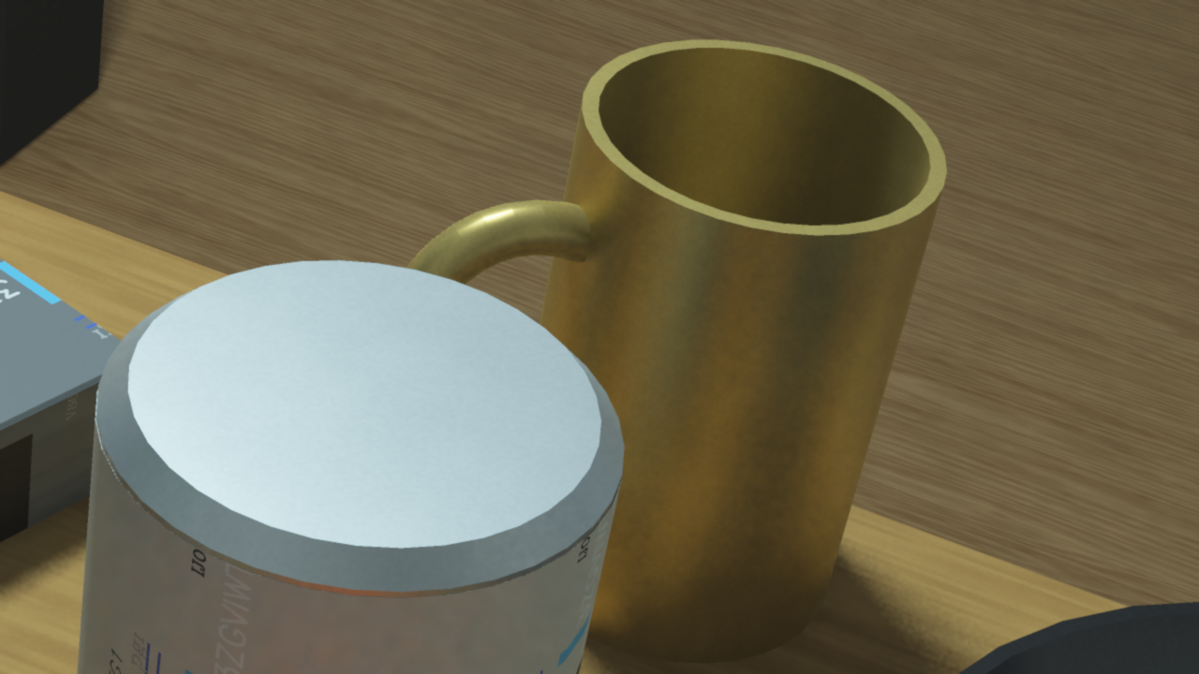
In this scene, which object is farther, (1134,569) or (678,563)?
(1134,569)

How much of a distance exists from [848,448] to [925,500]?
150.2 cm

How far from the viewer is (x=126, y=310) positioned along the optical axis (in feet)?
1.805

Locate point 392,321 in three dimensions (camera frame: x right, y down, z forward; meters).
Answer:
(-0.030, -0.002, 0.371)

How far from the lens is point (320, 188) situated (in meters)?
2.175

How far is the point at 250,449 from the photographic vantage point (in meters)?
0.341

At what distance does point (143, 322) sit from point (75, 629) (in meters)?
0.120

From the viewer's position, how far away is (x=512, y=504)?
341mm

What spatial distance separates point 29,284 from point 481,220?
0.356ft

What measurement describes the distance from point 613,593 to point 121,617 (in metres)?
0.149

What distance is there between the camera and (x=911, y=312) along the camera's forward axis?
2173 mm

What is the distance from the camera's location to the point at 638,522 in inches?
18.51

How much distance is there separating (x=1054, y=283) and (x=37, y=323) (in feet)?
6.009

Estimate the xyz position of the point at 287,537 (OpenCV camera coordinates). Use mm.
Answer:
(-40, 26, 329)

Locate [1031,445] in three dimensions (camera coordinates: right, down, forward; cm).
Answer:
(34.6, 8.7, 204.2)

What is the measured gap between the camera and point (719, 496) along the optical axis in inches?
18.27

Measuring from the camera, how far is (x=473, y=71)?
7.825 ft

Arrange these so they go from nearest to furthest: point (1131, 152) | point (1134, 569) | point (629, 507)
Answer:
point (629, 507), point (1134, 569), point (1131, 152)

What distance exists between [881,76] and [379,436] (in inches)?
86.85

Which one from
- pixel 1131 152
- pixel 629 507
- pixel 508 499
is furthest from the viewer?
pixel 1131 152

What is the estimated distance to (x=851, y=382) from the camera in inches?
18.09

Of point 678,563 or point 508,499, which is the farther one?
point 678,563

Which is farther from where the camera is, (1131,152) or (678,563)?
(1131,152)
